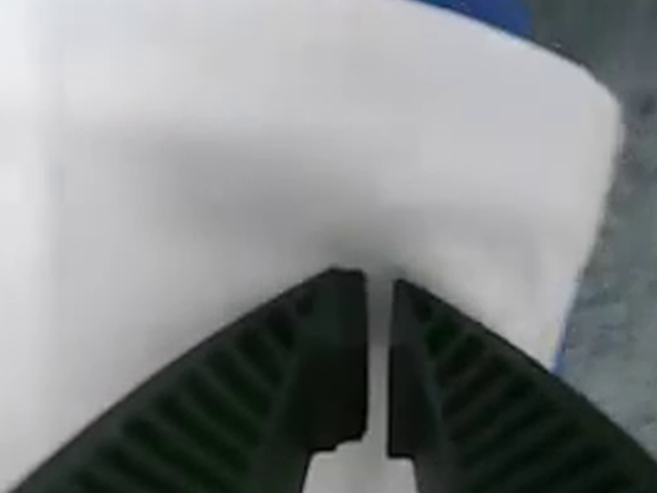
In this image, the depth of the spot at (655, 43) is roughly 18.0 cm.
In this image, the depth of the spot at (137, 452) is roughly 10.3 cm.
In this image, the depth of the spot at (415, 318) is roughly 12.4 cm.
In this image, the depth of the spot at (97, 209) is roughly 14.0 cm.
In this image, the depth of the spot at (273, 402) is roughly 11.2 cm.
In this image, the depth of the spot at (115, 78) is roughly 13.5 cm.
